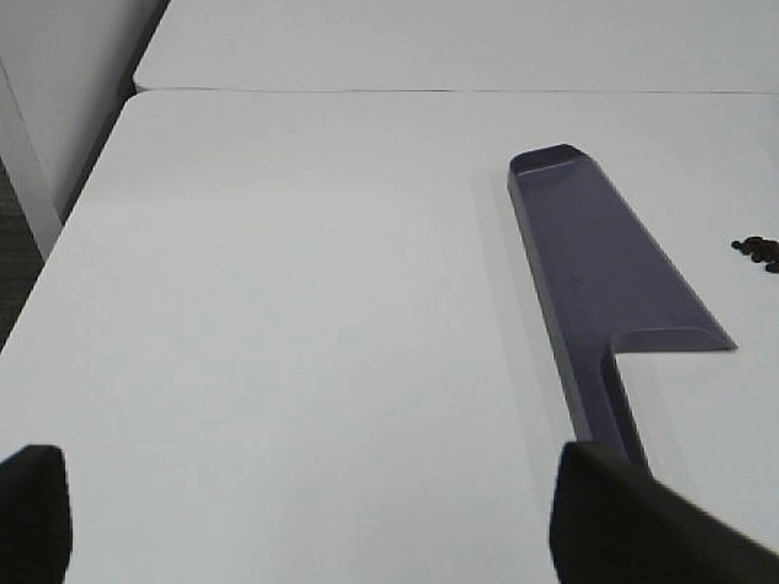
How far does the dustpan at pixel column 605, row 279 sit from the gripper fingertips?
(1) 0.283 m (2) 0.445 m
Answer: (2)
